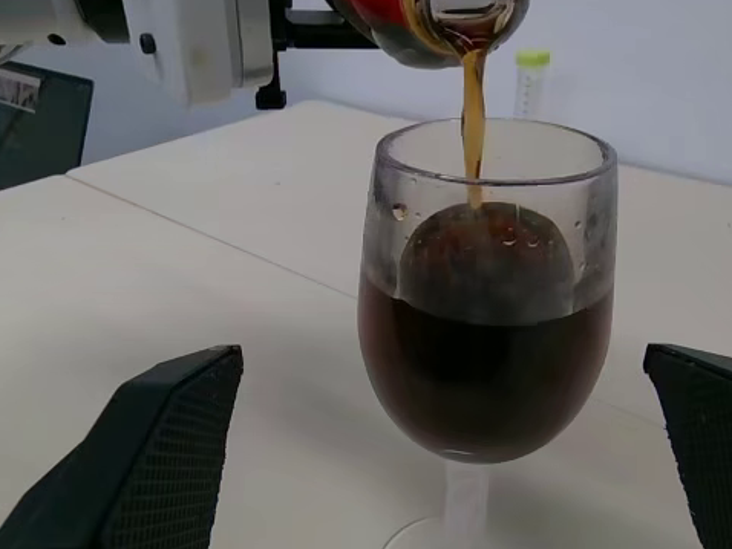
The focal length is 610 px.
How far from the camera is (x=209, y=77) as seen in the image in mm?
168

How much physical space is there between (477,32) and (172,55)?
3.12 inches

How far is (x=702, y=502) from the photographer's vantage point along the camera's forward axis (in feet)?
0.27

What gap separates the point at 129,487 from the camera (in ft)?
0.20

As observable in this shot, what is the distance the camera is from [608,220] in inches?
6.04

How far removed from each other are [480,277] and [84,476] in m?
0.10

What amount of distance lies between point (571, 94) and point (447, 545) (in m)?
0.54

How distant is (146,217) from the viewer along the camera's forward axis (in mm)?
578

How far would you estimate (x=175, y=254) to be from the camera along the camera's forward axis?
50.4cm

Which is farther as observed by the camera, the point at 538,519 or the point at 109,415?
the point at 538,519

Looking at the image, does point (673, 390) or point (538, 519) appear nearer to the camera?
point (673, 390)

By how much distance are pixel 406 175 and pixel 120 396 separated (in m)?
0.09

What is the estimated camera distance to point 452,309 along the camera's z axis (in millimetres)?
145

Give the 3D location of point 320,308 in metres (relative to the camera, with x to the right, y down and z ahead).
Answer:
(-0.031, 0.024, 0.421)

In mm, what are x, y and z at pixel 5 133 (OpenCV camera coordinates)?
(-577, -225, 989)

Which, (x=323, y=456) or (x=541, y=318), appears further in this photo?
(x=323, y=456)

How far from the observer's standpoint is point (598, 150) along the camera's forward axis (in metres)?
0.16
